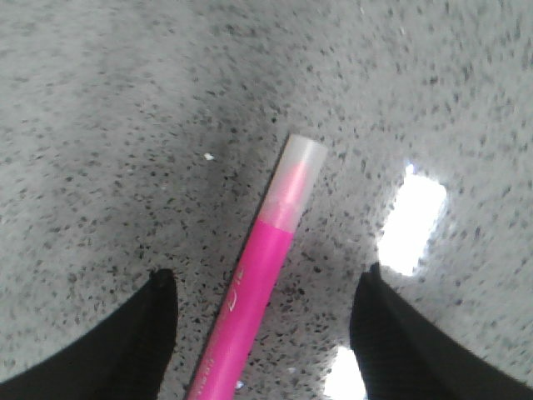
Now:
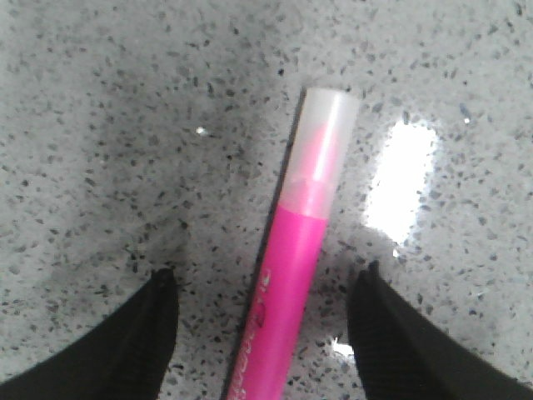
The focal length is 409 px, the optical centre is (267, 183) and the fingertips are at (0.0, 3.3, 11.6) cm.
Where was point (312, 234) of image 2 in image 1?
[279, 243]
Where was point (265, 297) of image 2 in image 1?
[238, 290]
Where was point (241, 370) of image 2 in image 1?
[212, 344]
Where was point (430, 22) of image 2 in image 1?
[389, 99]
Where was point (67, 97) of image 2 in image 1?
[112, 118]
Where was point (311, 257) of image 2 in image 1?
[276, 262]
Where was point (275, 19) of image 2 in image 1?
[275, 83]
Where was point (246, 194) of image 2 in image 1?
[235, 208]
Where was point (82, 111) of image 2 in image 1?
[121, 130]
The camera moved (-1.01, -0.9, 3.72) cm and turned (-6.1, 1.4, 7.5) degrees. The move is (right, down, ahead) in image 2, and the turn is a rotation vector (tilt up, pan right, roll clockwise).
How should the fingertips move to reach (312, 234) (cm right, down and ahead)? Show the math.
Same point in image 1: (279, 243)
Lens distortion: small
Without the rotation = (279, 243) rotated by (6.1, -1.4, -7.5) degrees = (274, 198)
Parallax in x = 274 - 312 = -38 px
Pixels from centre = 274 - 267 = 7 px
Depth = (focal length * move right - pixels from centre * move ahead) / parallax = (409 * (-1.01) - 7 * 3.72) / (-38) = (-413.09 - 26.04) / (-38) = -439.13 / (-38) = 11.6 cm
Right of the camera = (x - centre x) * depth / focal length = (312 - 267) * 11.6 / 409 = 1.3 cm
Down from the camera = (y - centre y) * depth / focal length = (234 - 183) * 11.6 / 409 = 1.4 cm
From the fingertips = (right, down, depth) - fingertips = (1.3, 1.4, 11.6) - (0.0, 3.3, 11.6) = (1.3, -1.9, 0.0) cm
Is that point where the fingertips would close? no
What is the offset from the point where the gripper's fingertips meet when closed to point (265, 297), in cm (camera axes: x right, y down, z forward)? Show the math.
Same point in image 1: (238, 290)
Lens distortion: small
Without the rotation = (238, 290) rotated by (6.1, -1.4, -7.5) degrees = (240, 248)
Parallax in y = 248 - 297 = -49 px
Pixels from centre = 248 - 183 = 65 px
Depth = (focal length * move down - pixels from centre * move ahead) / parallax = (409 * (-0.9) - 65 * 3.72) / (-49) = (-368.1 - 241.8) / (-49) = -609.9 / (-49) = 12.4 cm
Right of the camera = (x - centre x) * depth / focal length = (265 - 267) * 12.4 / 409 = -0.1 cm
Down from the camera = (y - centre y) * depth / focal length = (297 - 183) * 12.4 / 409 = 3.5 cm
From the fingertips = (right, down, depth) - fingertips = (-0.1, 3.5, 12.4) - (0.0, 3.3, 11.6) = (-0.1, 0.2, 0.8) cm
Is that point where the fingertips would close? maybe
